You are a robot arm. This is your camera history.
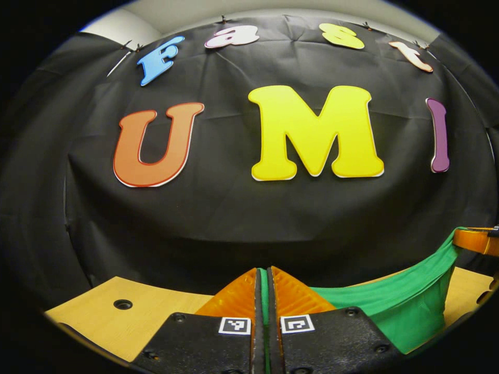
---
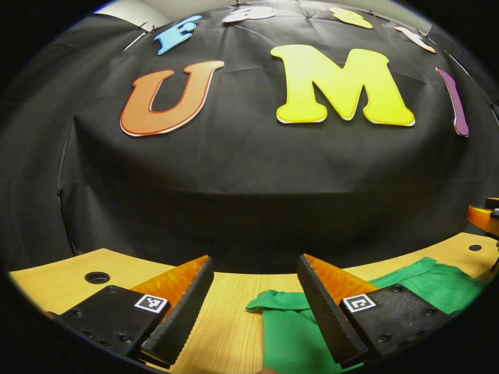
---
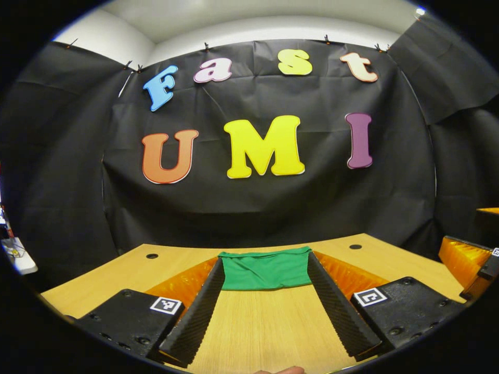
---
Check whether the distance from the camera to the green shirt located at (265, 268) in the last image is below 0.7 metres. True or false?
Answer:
True
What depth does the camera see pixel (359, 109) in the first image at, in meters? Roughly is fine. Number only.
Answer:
0.33
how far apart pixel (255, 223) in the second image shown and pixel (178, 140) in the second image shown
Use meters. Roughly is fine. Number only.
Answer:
0.25
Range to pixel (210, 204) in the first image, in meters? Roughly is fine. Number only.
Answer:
0.35
